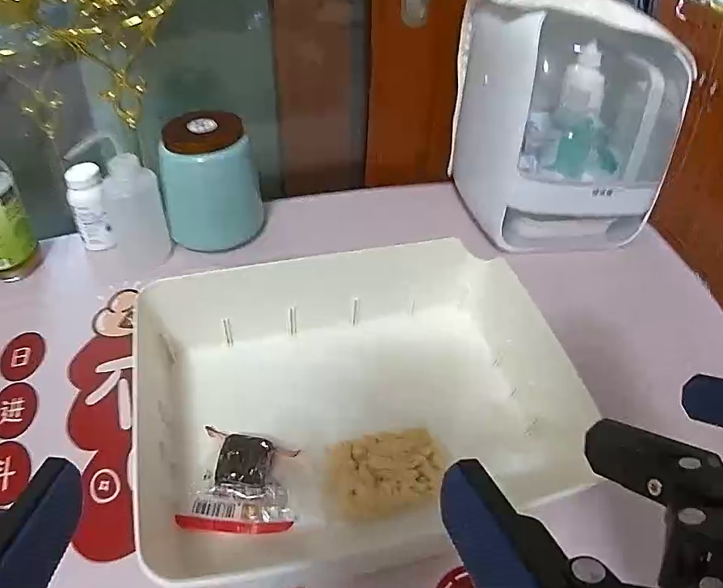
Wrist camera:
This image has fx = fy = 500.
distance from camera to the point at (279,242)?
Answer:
I'd say 0.563 metres.
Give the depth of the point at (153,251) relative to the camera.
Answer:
Looks like 0.511 metres.
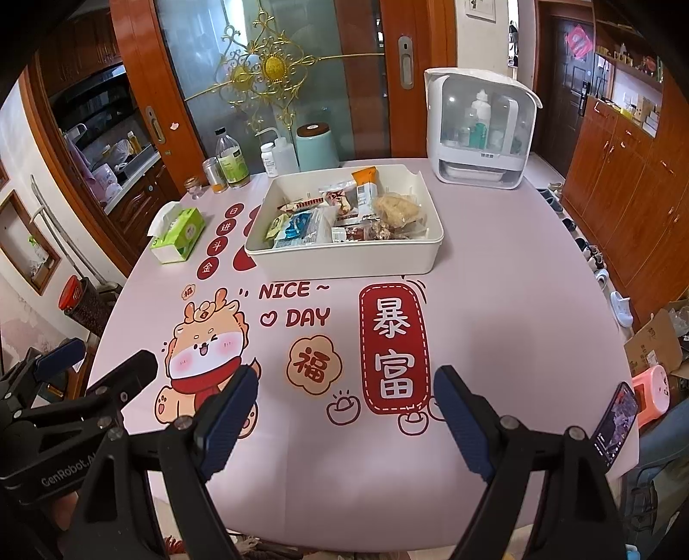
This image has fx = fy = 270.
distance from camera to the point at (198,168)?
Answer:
I'd say 0.713 metres.
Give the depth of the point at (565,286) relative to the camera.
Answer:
Looks like 0.381 metres.
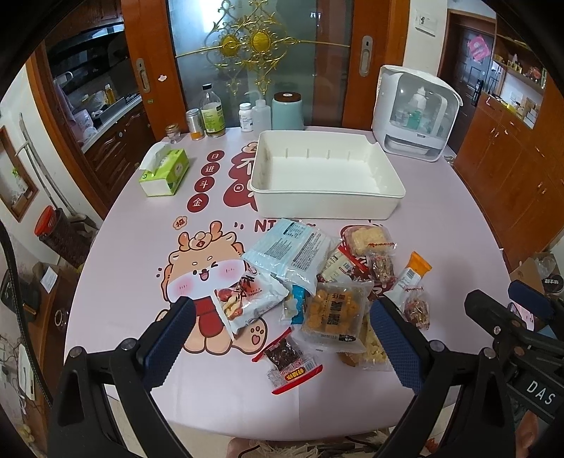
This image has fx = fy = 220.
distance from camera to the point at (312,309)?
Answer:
I'd say 0.313 metres.
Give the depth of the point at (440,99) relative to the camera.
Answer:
Looks like 0.419 metres.
